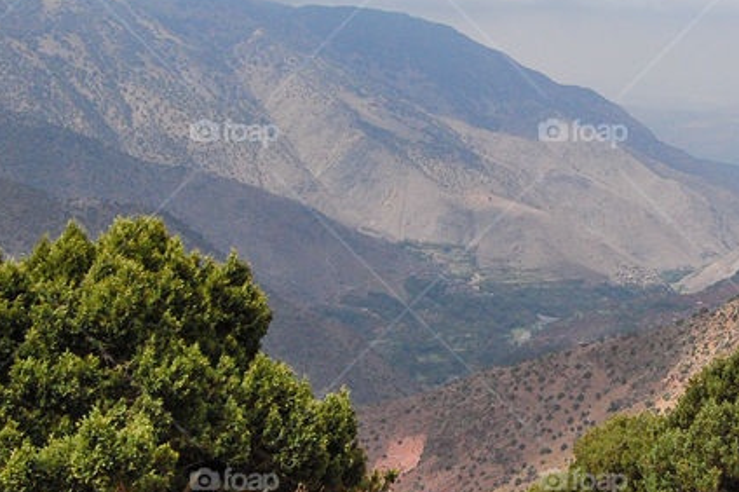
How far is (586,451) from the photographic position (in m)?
44.5

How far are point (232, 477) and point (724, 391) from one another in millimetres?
17676

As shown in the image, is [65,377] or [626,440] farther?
[626,440]

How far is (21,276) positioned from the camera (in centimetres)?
2335

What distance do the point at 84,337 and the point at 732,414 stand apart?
18.1m

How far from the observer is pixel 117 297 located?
22.6m

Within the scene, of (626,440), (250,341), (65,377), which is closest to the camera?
(65,377)

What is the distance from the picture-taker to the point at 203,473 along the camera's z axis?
868 inches

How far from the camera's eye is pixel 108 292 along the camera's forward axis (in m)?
22.7

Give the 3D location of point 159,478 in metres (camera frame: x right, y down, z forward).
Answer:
(-3.61, 4.10, 20.03)

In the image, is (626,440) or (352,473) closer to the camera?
(352,473)

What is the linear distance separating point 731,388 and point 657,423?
865 centimetres

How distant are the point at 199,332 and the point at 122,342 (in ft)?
6.06

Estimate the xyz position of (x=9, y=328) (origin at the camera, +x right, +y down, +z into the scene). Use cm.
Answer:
(-694, 157, 2248)

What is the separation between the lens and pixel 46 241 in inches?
951

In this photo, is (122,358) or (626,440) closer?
(122,358)

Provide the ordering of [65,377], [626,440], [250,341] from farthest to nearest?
[626,440] → [250,341] → [65,377]

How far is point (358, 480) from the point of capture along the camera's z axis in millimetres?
24558

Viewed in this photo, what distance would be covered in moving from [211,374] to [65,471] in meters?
3.69

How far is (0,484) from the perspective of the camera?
1990cm

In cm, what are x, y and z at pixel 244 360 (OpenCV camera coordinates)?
(-270, 253, 2486)

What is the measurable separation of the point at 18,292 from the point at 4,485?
4.56 metres

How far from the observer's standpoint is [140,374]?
2186 cm
